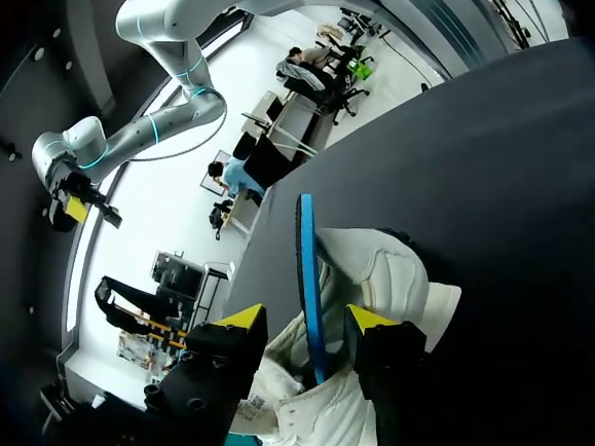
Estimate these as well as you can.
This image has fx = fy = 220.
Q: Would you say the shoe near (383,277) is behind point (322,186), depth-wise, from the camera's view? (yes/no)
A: No.
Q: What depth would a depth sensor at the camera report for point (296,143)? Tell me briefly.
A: About 3152 mm.
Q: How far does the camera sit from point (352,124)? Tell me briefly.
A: Estimated at 2351 mm.
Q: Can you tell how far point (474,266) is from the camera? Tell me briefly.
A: Around 130 mm.
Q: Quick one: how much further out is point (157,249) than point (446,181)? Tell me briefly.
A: Point (157,249) sits 2284 mm further back.
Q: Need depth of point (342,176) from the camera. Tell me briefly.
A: About 397 mm from the camera.
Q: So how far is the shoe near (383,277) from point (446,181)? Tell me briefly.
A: Approximately 151 mm.
